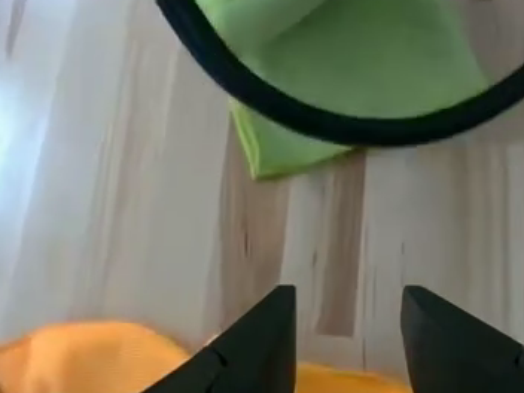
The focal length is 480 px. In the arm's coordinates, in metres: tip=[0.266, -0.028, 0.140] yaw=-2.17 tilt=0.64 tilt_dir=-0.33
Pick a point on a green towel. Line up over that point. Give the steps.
Green towel: pixel (360, 48)
Where the gripper would land: (391, 336)
Error right in the image ≈ -0.010 m
Error up in the image ≈ 0.175 m
Image right, in the arm's axes = (cos(yaw), sin(yaw)) = (cos(-2.17), sin(-2.17)) = (-0.564, -0.826)
Image up, in the arm's axes = (-sin(yaw), cos(yaw)) = (0.826, -0.564)
Move = error right × image right + error up × image up = -0.010 × (-0.564, -0.826) + 0.175 × (0.826, -0.564) = (0.150, -0.090) m
Goal = tip + move = (0.266, -0.028) + (0.150, -0.090) = (0.416, -0.118) m
Distance to move = √(0.150² + (-0.090)²) = 0.175 m
Lined up before the move (within 0.02 m)? 0.175 ≥ 0.02, so no
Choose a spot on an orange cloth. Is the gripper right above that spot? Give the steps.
Orange cloth: pixel (90, 362)
Where the gripper would land: (391, 336)
Error right in the image ≈ -0.161 m
Error up in the image ≈ -0.014 m
Image right, in the arm's axes = (cos(yaw), sin(yaw)) = (cos(-2.17), sin(-2.17)) = (-0.564, -0.826)
Image up, in the arm's axes = (-sin(yaw), cos(yaw)) = (0.826, -0.564)
Move = error right × image right + error up × image up = -0.161 × (-0.564, -0.826) + (-0.014) × (0.826, -0.564) = (0.079, 0.141) m
Goal = tip + move = (0.266, -0.028) + (0.079, 0.141) = (0.345, 0.113) m
Distance to move = √(0.079² + 0.141²) = 0.162 m
Lined up (within 0.02 m)? 0.162 ≥ 0.02, so no
